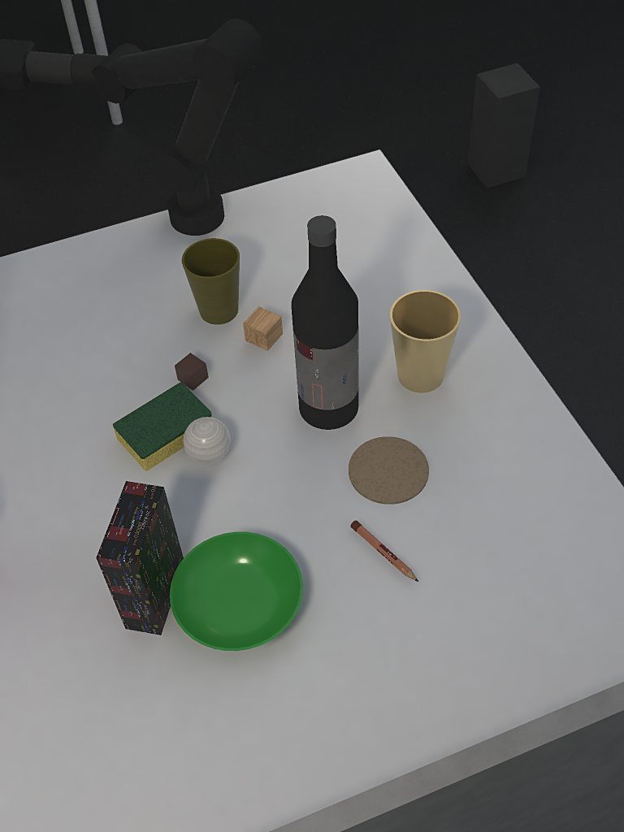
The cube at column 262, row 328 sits 51 in from the camera.
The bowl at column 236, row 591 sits 44 in from the camera.
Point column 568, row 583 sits 43 in from the camera.
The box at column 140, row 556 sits 38 in from the camera.
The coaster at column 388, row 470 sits 47 in from the camera.
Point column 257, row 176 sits 100 in from the camera.
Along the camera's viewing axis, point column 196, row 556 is 44 in out.
